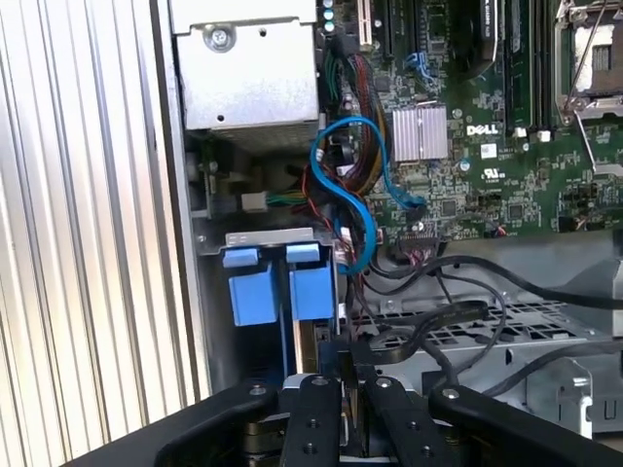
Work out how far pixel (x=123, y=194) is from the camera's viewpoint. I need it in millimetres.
344 mm
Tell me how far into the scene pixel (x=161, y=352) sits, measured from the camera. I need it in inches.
14.3 in
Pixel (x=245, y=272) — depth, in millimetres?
200 mm
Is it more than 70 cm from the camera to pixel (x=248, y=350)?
nope
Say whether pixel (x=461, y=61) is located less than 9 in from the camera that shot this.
nope
